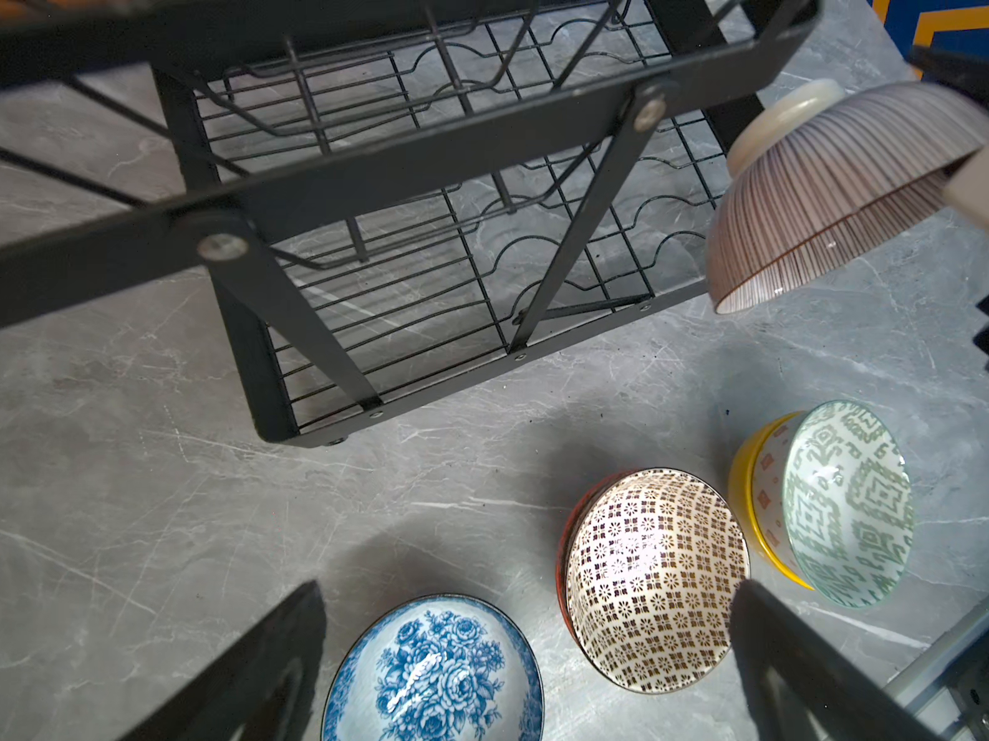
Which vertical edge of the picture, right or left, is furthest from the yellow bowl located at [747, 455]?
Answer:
left
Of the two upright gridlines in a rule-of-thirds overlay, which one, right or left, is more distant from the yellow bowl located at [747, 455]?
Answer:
left
